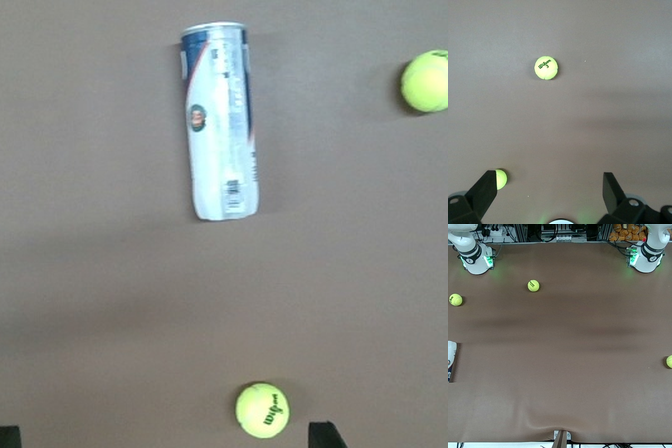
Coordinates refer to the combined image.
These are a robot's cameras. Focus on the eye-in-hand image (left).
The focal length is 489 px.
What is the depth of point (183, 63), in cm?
54.3
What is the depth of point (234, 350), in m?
0.66
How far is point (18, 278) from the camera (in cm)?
63.6
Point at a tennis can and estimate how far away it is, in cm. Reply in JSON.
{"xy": [219, 121], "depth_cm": 52.8}
